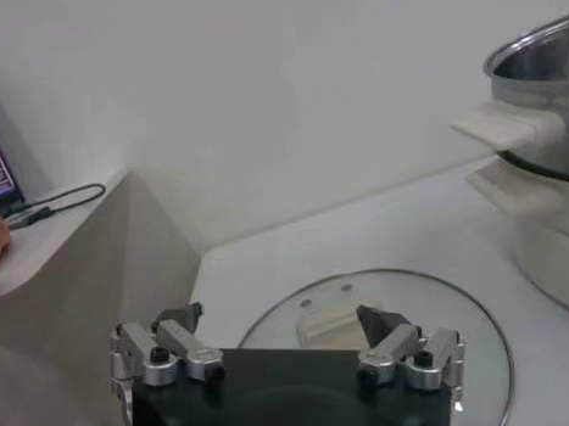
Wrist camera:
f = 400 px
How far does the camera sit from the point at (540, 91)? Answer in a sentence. In camera coordinates, the point at (540, 91) has a depth of 29.2 centimeters.
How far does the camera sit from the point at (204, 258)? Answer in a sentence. In camera coordinates, the point at (204, 258) has a depth of 70.8 centimeters.
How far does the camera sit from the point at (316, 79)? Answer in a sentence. In camera coordinates, the point at (316, 79) has a depth of 62.4 centimeters.
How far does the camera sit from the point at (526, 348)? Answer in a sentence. In camera coordinates, the point at (526, 348) has a depth of 36.0 centimeters.
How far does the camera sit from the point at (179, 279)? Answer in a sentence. In camera coordinates, the point at (179, 279) has a depth of 76.7 centimeters.
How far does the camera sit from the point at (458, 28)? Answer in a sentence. In camera coordinates, the point at (458, 28) has a depth of 60.3 centimeters.
